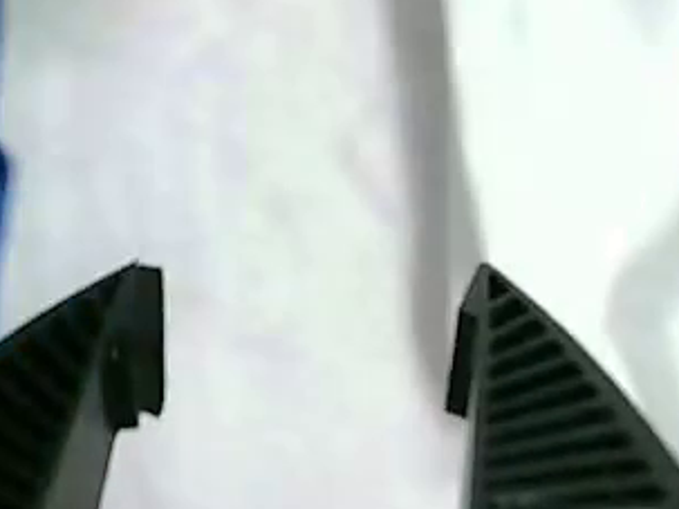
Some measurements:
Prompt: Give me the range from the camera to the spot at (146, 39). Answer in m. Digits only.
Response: 0.166

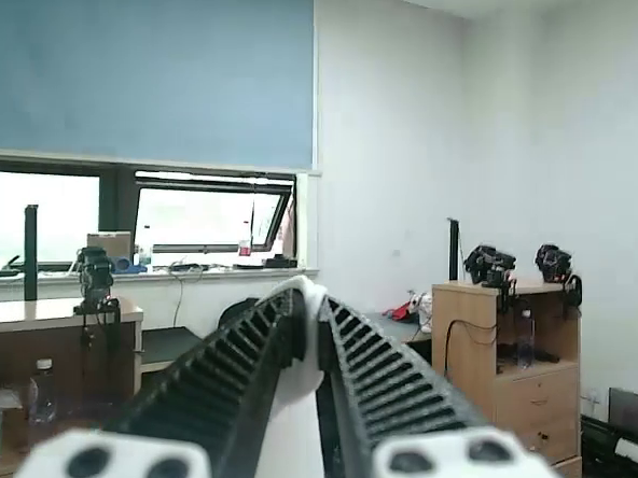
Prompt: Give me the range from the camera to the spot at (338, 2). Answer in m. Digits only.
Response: 2.641

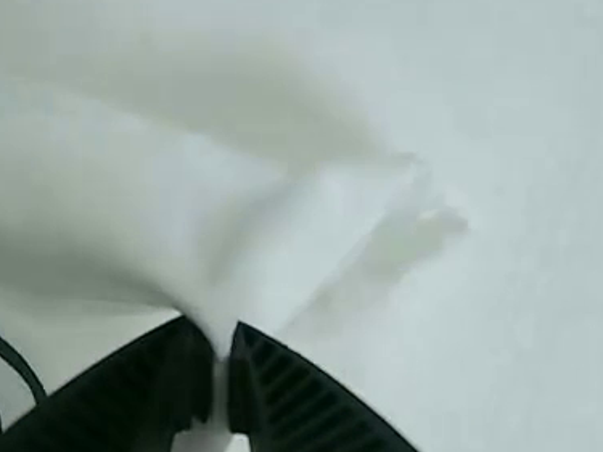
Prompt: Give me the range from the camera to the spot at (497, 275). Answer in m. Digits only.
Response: 0.223

